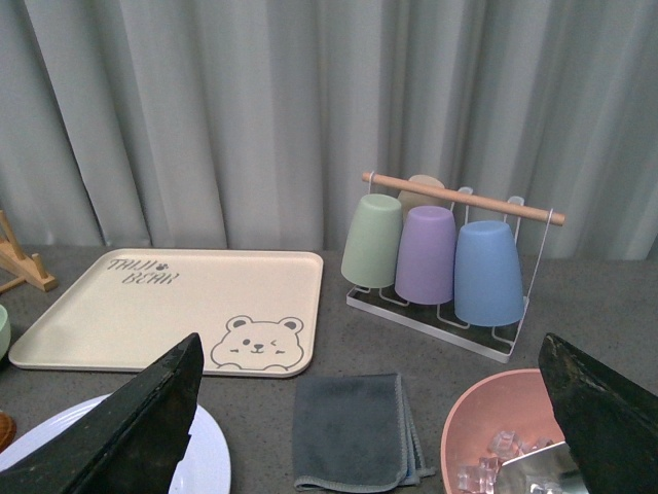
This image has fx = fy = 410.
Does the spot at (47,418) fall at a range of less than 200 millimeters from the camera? nope
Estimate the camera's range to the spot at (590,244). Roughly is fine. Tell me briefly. Approximately 724 millimeters.
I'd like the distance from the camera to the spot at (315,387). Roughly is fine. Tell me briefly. Estimated at 459 millimeters.
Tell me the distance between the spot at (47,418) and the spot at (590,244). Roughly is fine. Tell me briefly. Looks like 845 millimeters.
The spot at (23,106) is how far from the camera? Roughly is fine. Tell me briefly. About 622 millimeters from the camera.
